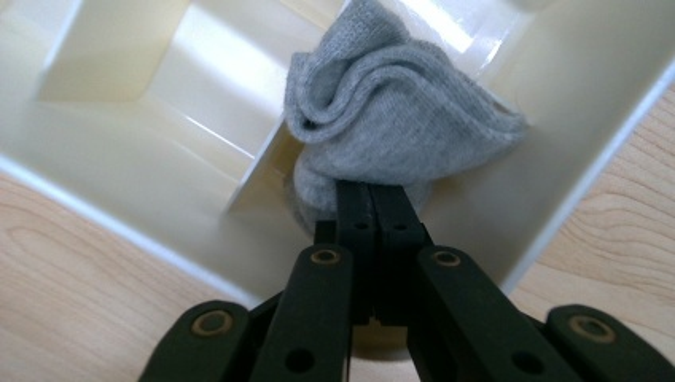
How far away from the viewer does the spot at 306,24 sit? 12.9 centimeters
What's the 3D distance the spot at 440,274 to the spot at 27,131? 9.2 centimeters
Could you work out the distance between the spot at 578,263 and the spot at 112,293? 20.9 centimeters
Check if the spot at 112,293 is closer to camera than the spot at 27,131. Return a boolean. False
